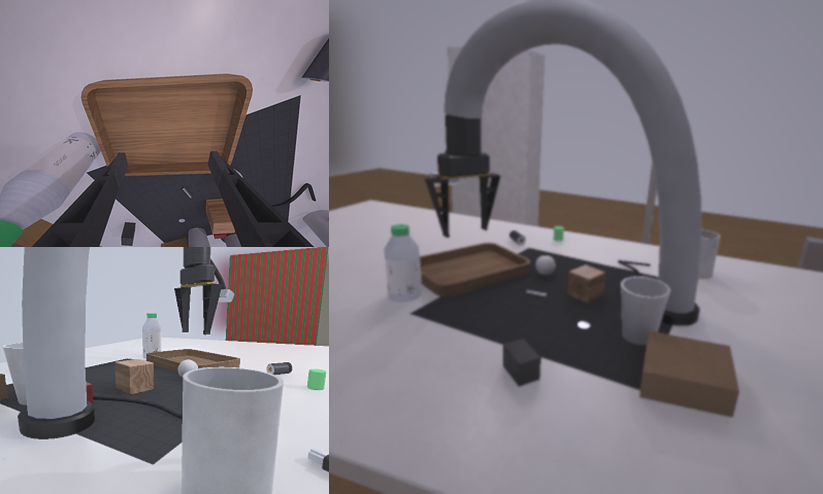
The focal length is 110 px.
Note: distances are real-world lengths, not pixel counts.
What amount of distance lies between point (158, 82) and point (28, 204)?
0.179 meters

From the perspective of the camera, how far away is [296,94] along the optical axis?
165mm

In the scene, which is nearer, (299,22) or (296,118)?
(299,22)

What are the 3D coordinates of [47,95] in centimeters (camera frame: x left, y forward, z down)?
(17.1, 16.6, -4.1)

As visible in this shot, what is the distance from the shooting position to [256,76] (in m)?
0.154

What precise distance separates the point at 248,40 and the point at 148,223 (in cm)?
47.3

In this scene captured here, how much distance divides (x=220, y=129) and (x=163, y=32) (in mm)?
160

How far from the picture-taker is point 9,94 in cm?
16.5

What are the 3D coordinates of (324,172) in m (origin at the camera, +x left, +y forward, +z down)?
(-0.338, 0.241, 0.105)

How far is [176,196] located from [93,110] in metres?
0.266

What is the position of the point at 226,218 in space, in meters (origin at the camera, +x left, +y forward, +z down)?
(-0.133, 0.244, 0.205)

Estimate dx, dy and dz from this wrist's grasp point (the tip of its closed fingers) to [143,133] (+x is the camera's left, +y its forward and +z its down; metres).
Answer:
(0.039, 0.079, -0.018)

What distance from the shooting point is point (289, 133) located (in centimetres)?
19.5

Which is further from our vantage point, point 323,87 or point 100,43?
point 323,87

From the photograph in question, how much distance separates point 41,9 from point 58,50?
0.124ft

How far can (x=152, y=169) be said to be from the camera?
0.213 m

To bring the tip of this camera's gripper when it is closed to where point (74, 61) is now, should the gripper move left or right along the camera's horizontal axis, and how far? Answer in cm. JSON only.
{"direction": "left", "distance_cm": 11.9}

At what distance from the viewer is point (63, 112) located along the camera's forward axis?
0.178 meters

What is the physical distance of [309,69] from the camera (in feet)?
0.462

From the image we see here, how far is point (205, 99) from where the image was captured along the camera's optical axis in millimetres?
165

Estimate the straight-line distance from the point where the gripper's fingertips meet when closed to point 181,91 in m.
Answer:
0.095

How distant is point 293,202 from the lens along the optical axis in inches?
11.41

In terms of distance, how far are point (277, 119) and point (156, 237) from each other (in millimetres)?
498
